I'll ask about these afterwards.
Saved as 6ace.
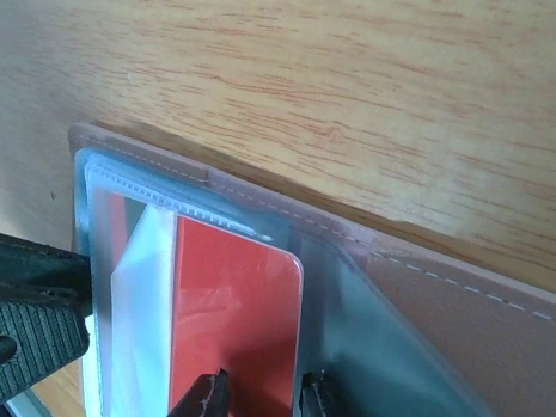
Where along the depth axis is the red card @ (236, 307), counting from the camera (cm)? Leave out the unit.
8.8
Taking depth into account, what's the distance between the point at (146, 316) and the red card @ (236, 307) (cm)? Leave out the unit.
2.8
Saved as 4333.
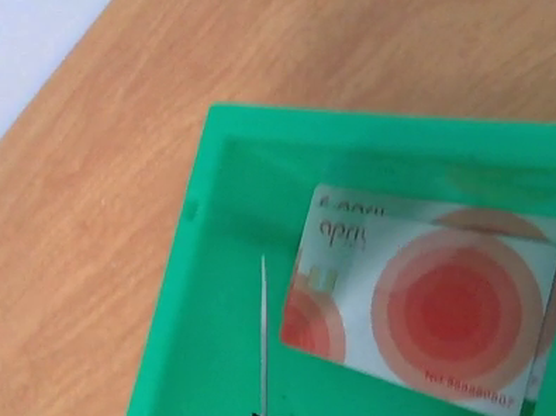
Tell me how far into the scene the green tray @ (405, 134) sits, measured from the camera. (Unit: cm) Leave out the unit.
14.1
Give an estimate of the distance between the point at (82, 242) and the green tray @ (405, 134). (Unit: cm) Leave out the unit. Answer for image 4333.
23.6
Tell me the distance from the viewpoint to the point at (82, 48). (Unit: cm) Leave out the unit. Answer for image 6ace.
12.9
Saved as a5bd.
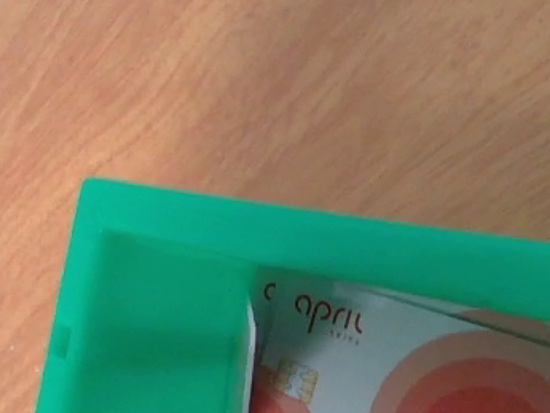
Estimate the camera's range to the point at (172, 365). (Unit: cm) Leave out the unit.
14.7
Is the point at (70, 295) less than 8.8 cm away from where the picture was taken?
no
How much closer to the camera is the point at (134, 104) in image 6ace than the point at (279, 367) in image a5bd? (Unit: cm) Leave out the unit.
3.9
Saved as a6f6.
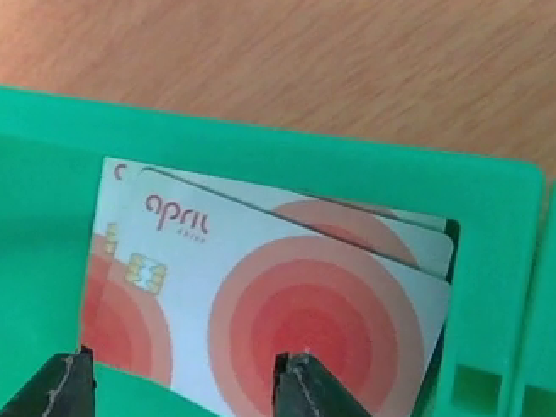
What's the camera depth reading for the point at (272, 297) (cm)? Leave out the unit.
17.2
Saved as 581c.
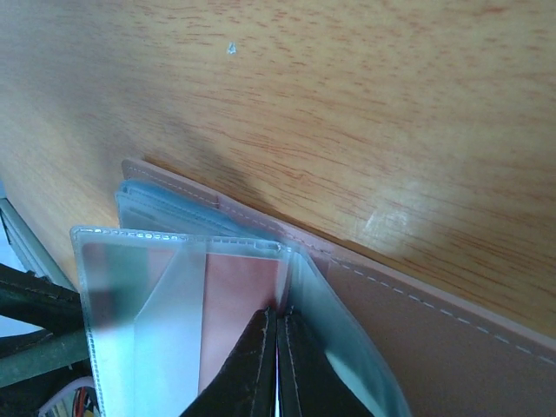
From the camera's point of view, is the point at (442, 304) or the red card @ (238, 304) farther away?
red card @ (238, 304)
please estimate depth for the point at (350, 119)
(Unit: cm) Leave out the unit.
6.8
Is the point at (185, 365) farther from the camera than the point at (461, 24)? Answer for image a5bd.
no
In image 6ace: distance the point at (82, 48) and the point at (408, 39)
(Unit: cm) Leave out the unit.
9.6
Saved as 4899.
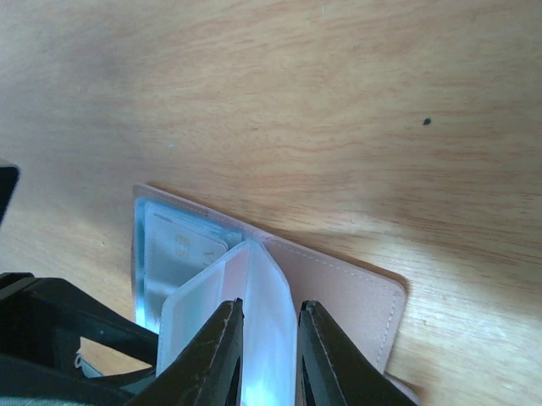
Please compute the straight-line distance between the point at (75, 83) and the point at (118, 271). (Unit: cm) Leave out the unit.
13.4
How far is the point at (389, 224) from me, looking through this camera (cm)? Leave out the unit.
12.0
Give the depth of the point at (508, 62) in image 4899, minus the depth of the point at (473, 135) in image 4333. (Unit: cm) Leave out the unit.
-3.9
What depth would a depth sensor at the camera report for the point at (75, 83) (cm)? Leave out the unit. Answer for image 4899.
22.6
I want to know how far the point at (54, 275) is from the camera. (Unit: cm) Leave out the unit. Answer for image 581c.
34.0
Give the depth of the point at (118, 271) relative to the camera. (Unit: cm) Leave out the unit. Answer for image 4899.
23.9
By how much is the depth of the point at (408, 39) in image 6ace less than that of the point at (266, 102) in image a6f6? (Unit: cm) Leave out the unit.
12.9
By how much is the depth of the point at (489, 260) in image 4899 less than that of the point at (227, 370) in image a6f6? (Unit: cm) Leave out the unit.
7.3
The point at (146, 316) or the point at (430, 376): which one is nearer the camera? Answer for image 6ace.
point at (430, 376)
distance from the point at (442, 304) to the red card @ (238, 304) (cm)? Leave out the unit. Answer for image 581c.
5.1
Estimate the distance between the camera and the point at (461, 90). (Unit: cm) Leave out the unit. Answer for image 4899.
9.9
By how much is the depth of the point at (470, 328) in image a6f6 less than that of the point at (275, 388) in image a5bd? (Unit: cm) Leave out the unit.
4.9
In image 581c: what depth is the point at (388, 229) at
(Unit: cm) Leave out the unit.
6.8
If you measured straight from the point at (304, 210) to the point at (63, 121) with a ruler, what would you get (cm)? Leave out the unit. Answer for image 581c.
17.7
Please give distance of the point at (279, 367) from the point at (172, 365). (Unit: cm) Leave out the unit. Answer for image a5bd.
2.8
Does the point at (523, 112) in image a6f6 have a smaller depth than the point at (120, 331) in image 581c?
no
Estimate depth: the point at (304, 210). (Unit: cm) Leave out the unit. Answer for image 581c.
8.3
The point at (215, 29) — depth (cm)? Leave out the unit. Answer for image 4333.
30.0
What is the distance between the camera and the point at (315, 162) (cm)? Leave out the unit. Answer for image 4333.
17.5
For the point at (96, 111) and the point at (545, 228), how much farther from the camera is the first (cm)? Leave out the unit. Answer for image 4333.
17.6
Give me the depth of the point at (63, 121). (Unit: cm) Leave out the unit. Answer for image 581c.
19.4
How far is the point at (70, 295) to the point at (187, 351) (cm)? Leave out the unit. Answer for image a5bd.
3.6
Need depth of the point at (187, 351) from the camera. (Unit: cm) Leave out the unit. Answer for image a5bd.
15.1
